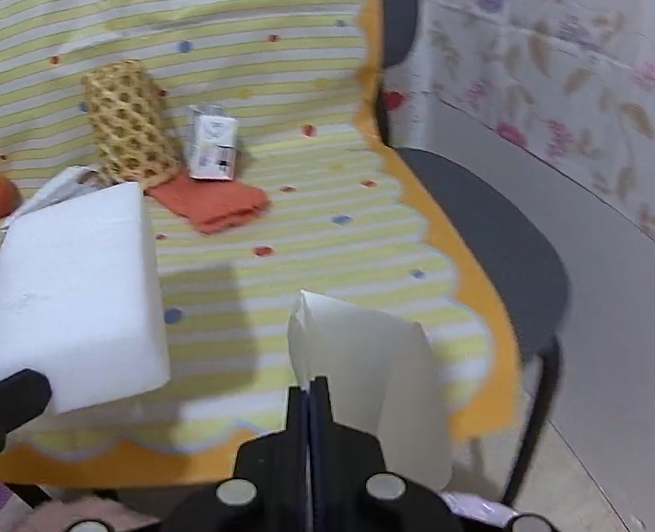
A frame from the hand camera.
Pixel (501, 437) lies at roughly 29 inches from the camera.
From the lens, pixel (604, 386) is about 23 inches away.
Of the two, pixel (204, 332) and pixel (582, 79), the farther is pixel (582, 79).
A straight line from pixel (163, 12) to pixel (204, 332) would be 15 inches long.
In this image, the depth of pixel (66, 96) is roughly 18 inches.
